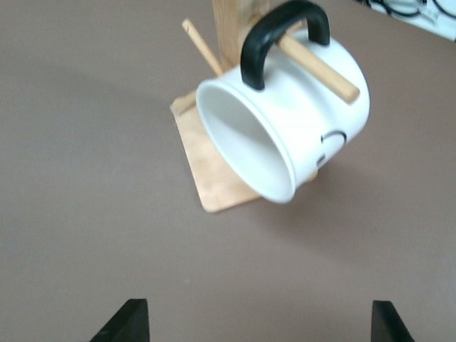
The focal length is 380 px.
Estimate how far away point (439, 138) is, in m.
0.55
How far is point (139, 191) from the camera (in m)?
0.50
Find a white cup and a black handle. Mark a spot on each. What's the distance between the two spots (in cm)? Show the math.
White cup: pixel (277, 132), depth: about 21.5 cm
Black handle: pixel (286, 15), depth: about 20.1 cm
Difference in the image plane: about 6.1 cm
Depth difference = 21.5 - 20.1 = 1.4 cm
Total distance = sqrt(difference in the image plane^2 + depth difference^2) = sqrt(6.1^2 + 1.4^2) = 6.3 cm
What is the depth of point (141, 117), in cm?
51.4
